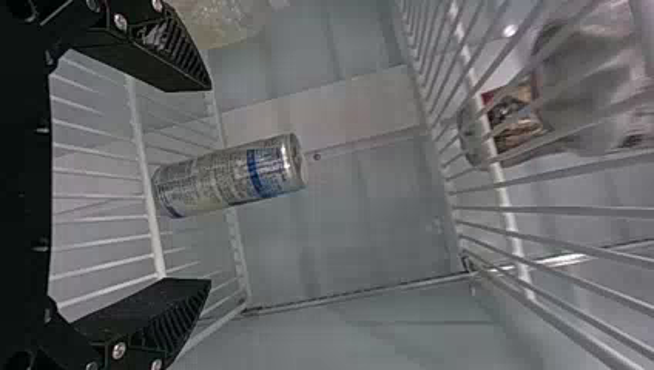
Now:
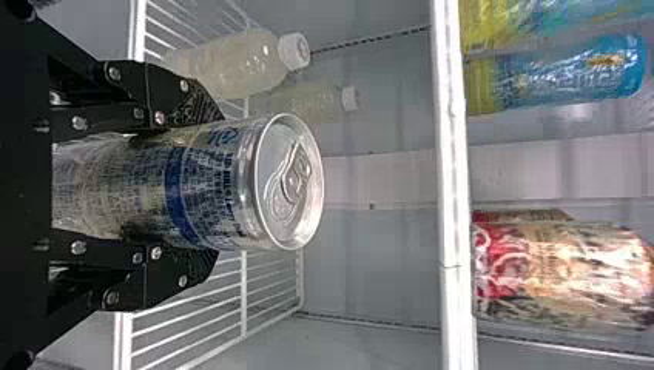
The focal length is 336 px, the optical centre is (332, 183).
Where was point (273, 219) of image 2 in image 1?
moved
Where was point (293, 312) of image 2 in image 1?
[242, 310]
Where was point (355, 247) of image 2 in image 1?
[304, 209]
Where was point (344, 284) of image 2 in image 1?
[299, 259]
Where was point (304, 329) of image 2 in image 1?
[262, 324]
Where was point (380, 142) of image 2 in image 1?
[311, 77]
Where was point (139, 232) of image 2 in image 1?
moved
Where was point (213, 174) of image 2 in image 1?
moved
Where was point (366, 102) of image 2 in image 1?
[285, 32]
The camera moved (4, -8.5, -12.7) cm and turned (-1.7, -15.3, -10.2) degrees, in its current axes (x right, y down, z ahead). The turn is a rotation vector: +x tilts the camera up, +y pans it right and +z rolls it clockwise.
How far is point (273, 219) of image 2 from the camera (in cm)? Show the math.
Same point in image 1: it moved, so can't triangulate
Estimated depth ≈ 12.2 cm
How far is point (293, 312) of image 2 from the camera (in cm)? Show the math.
Same point in image 1: (242, 310)
Lens distortion: small
With the camera's turn undone = (242, 310) rotated by (1.7, 15.3, 10.2) degrees = (315, 285)
Parallax in y = 285 - 312 = -27 px
Pixels from centre = 285 - 183 = 102 px
Depth = (focal length · move down - pixels from centre · move ahead) / parallax = (336 · (-8.5) - 102 · (-12.7)) / (-27) = (-2856 - (-1295.4)) / (-27) = -1560.6 / (-27) = 57.8 cm
